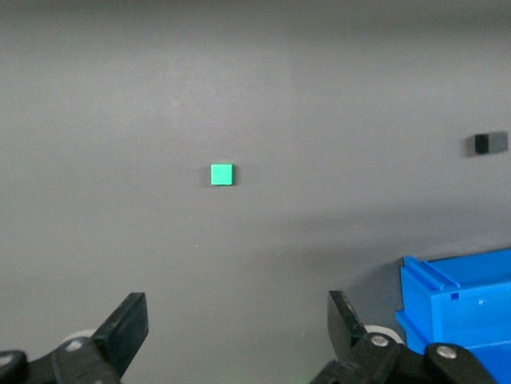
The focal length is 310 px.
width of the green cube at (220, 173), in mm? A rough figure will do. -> 42
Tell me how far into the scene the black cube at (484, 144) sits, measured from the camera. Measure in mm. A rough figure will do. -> 556
